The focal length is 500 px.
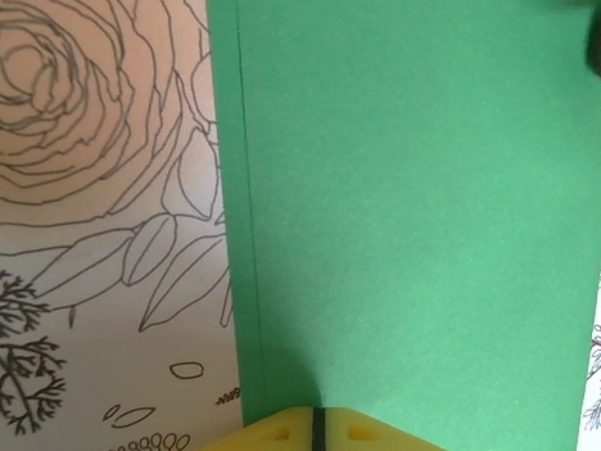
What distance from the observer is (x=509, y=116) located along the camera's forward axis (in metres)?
0.098

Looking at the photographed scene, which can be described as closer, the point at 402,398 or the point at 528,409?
the point at 402,398

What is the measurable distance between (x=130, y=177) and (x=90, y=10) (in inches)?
0.78

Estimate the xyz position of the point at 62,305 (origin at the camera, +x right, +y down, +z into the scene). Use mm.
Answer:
(-31, 10, 65)

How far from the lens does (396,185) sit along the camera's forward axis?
0.088 m

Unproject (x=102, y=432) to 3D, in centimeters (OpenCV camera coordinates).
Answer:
(-2.9, 3.0, 7.2)

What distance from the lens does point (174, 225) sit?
0.230 feet

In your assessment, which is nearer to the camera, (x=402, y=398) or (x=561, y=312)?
(x=402, y=398)

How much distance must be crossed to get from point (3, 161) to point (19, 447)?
0.128 feet

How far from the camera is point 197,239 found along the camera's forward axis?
0.072 m

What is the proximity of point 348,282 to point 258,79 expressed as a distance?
0.038 meters

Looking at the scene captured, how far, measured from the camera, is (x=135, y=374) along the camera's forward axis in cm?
7.3

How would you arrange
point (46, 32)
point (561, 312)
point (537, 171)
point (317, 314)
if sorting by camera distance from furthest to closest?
point (561, 312)
point (537, 171)
point (317, 314)
point (46, 32)

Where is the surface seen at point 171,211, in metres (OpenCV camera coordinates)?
(-0.018, -0.002, 0.069)

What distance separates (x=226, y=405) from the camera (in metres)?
0.082

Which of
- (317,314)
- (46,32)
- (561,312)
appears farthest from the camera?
(561,312)

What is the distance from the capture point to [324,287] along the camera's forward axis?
0.086 m

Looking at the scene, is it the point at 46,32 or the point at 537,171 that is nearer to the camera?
the point at 46,32

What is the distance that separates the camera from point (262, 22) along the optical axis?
0.069 m

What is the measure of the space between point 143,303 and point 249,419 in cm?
3.0

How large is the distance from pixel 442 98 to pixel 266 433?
64 millimetres

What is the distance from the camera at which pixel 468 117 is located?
0.092 metres

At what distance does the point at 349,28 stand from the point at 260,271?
0.128 ft
